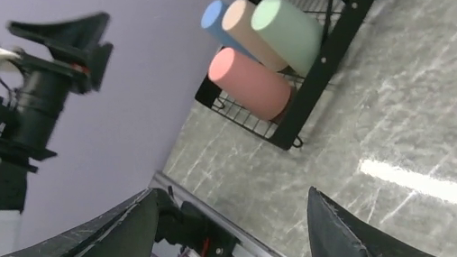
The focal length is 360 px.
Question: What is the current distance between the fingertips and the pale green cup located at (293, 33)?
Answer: The pale green cup located at (293, 33) is located 43.1 cm from the end effector's fingertips.

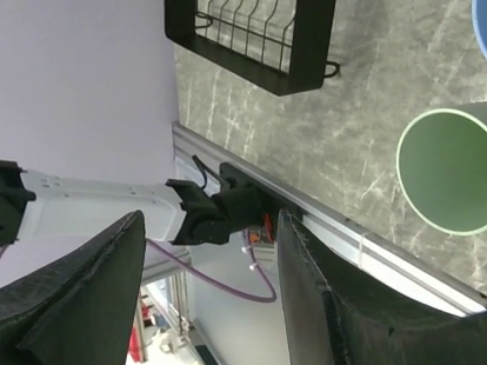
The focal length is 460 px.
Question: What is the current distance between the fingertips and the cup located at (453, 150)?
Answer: The cup located at (453, 150) is located 22.9 cm from the end effector's fingertips.

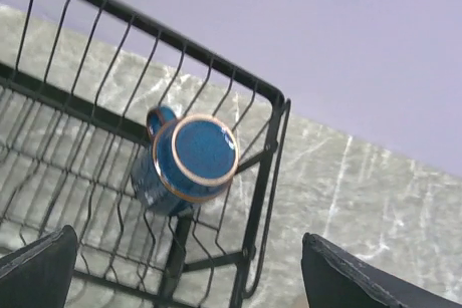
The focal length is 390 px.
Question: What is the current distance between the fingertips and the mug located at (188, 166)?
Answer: The mug located at (188, 166) is located 11.3 cm from the end effector's fingertips.

